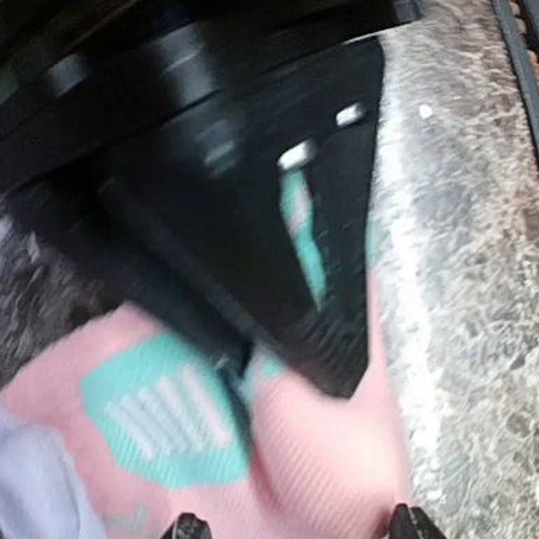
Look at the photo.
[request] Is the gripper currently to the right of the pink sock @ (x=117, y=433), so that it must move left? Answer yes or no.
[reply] yes
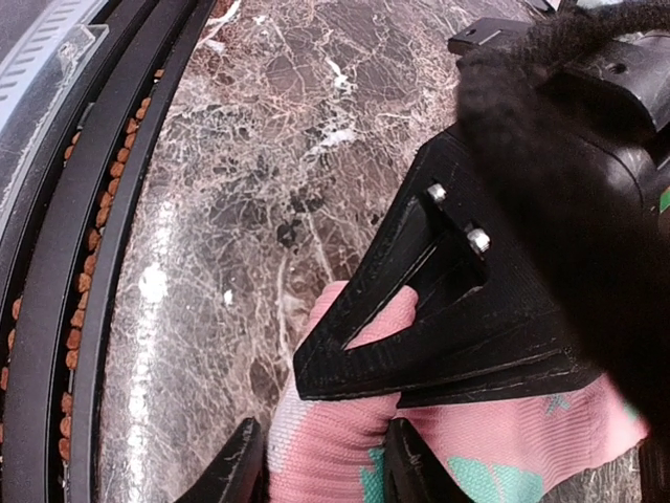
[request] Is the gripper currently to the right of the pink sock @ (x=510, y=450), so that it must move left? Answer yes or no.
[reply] no
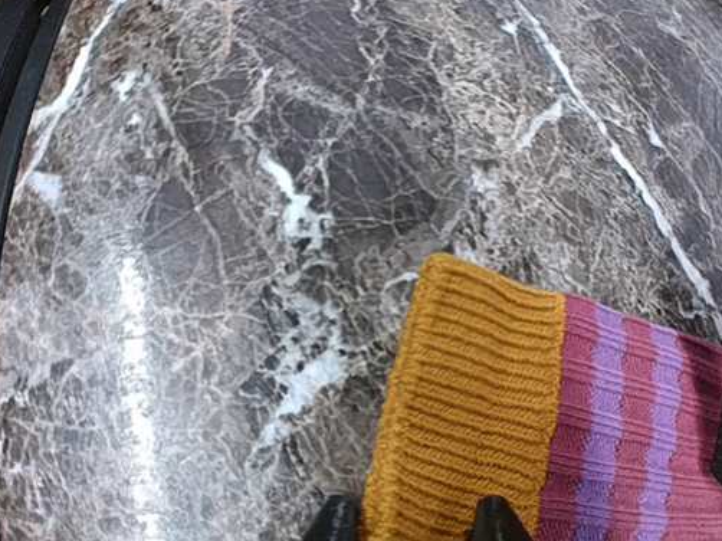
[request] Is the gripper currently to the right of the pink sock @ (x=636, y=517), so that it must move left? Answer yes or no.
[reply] no
